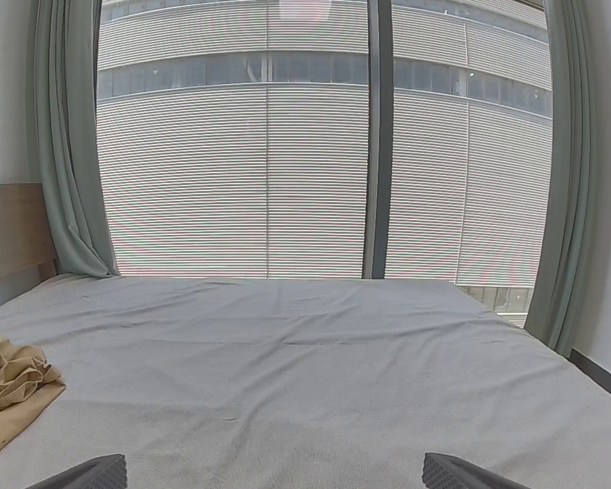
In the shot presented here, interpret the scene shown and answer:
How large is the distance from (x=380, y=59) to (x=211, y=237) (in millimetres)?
1147

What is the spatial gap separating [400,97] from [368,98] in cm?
16.7

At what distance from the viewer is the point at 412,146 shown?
57.43 inches

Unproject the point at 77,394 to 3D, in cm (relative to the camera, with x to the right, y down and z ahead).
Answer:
(-44.5, 28.2, 48.3)

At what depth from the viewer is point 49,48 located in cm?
113.0

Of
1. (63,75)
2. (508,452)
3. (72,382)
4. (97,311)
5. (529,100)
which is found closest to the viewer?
(508,452)

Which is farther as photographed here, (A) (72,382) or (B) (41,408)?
(A) (72,382)

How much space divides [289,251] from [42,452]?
1327 mm

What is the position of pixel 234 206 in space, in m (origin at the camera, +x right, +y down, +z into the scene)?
(-0.338, -0.187, 1.526)

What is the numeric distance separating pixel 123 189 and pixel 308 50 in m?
1.128

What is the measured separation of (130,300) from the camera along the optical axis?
105.2cm

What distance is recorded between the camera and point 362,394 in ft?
1.850

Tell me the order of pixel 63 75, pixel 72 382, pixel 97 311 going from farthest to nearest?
pixel 63 75 > pixel 97 311 > pixel 72 382

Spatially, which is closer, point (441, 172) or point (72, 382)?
point (72, 382)

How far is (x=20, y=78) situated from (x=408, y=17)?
1.906 metres

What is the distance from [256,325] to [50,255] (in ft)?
4.031

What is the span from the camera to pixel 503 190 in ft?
4.936

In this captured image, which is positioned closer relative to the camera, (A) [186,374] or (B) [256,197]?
(A) [186,374]

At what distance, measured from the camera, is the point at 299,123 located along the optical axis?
1519 mm

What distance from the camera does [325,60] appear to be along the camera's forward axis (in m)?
1.494

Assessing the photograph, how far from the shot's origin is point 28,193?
3.878 feet

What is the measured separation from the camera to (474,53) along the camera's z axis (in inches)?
56.28

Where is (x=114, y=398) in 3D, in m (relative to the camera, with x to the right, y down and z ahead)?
(-0.362, 0.283, 0.492)
